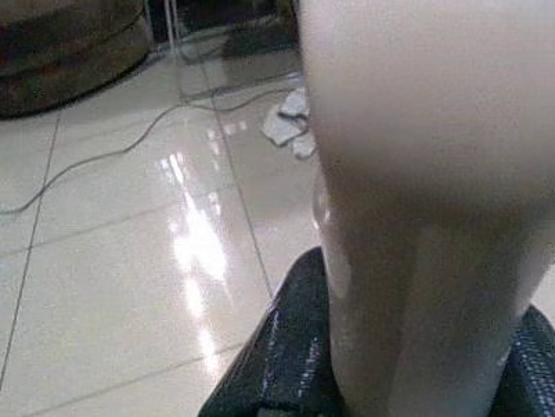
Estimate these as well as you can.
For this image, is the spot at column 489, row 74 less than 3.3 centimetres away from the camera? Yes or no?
no

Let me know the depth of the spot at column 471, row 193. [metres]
0.061 metres

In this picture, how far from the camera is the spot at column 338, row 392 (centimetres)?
6.1 centimetres

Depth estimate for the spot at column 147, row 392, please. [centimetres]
99.6 centimetres

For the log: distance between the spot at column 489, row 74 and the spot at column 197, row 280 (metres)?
1.166 metres

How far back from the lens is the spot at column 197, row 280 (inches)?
47.1 inches

